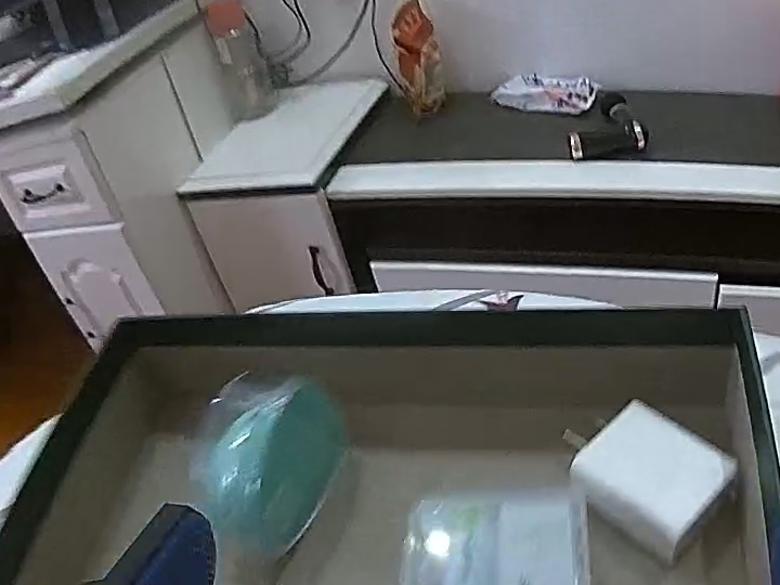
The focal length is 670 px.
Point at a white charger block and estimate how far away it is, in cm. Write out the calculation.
Pixel: (654, 478)
Endpoints: (612, 525), (687, 430)
Span in pixels = sqrt((687 - 612)**2 + (525 - 430)**2) = 121 px
True span ~ 4.5 cm
Depth = focal length * true span / span in pixels = 670 * 4.5 / 121 = 24.9 cm
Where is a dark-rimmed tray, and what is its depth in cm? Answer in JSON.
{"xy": [763, 451], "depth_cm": 20.4}
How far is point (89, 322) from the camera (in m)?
1.21
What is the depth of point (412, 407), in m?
0.29
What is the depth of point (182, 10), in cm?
108.4
